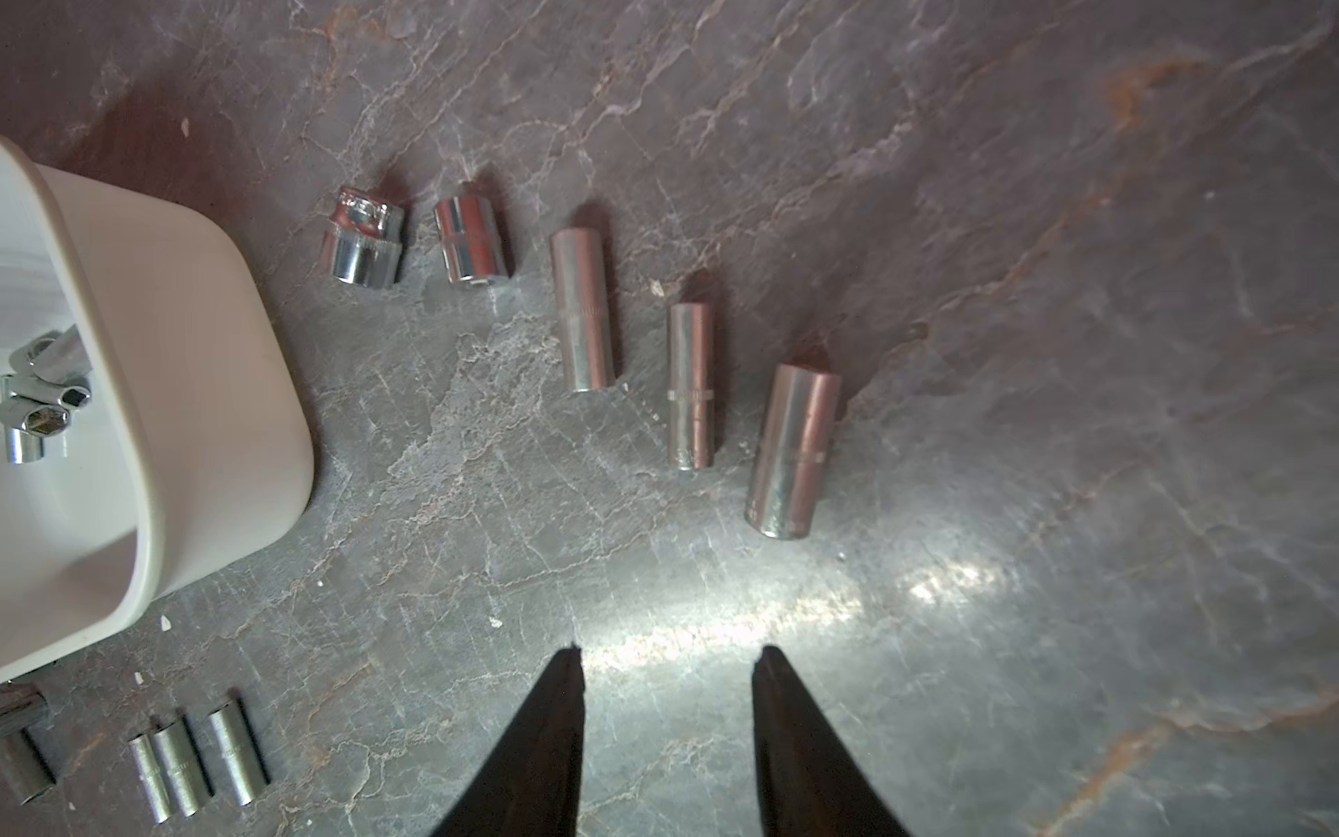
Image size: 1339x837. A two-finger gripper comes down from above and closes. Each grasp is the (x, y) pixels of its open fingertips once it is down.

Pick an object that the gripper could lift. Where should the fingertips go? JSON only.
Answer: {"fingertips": [[358, 306], [411, 170]]}

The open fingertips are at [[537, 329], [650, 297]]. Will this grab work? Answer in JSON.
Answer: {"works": true}

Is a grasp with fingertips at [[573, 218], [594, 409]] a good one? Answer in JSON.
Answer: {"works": true}

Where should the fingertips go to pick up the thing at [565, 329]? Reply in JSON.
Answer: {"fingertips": [[543, 320], [645, 306]]}

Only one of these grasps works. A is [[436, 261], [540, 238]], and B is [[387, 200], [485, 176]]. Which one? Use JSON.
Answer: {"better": "A", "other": "slips"}

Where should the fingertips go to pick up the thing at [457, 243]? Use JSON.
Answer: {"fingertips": [[442, 266], [534, 228]]}

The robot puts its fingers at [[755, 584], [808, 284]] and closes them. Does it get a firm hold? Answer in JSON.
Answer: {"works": true}

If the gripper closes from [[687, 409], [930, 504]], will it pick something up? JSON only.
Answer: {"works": false, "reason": "blocked"}

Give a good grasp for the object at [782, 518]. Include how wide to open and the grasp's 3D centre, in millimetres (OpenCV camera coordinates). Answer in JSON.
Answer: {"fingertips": [[724, 429], [863, 462]], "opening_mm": 42, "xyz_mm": [40, 9, 144]}

